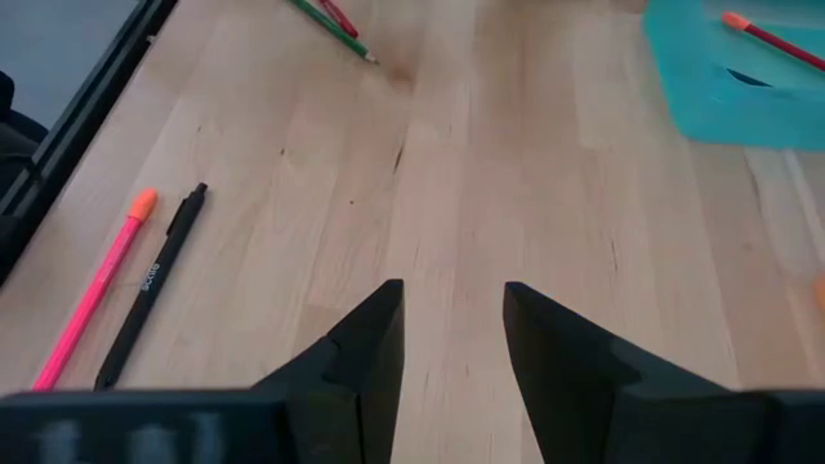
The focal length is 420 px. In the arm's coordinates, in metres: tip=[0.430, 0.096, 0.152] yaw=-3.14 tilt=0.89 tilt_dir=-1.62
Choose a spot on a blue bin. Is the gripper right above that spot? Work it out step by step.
Blue bin: pixel (728, 111)
Spot straight below the gripper: (412, 397)
Offset right in the image ≈ 0.242 m
Offset up in the image ≈ 0.204 m
Image right, in the arm's axes = (cos(yaw), sin(yaw)) = (cos(-3.14), sin(-3.14)) = (-1.000, -0.002)
Image up, in the arm's axes = (-sin(yaw), cos(yaw)) = (0.002, -1.000)
Move = offset right × image right + offset up × image up = 0.242 × (-1.000, -0.002) + 0.204 × (0.002, -1.000) = (-0.242, -0.204) m
Goal = tip + move = (0.430, 0.096) + (-0.242, -0.204) = (0.188, -0.108) m
Length of the move = √((-0.242)² + (-0.204)²) = 0.317 m
Lined up (within 0.02 m)? 0.317 ≥ 0.02, so no
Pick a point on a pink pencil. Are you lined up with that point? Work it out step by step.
Pink pencil: pixel (145, 201)
Spot straight below the gripper: (412, 397)
Offset right in the image ≈ -0.186 m
Offset up in the image ≈ 0.122 m
Image right, in the arm's axes = (cos(yaw), sin(yaw)) = (cos(-3.14), sin(-3.14)) = (-1.000, -0.002)
Image up, in the arm's axes = (-sin(yaw), cos(yaw)) = (0.002, -1.000)
Move = offset right × image right + offset up × image up = -0.186 × (-1.000, -0.002) + 0.122 × (0.002, -1.000) = (0.186, -0.122) m
Goal = tip + move = (0.430, 0.096) + (0.186, -0.122) = (0.616, -0.026) m
Length of the move = √(0.186² + (-0.122)²) = 0.222 m
Lined up (within 0.02 m)? 0.222 ≥ 0.02, so no
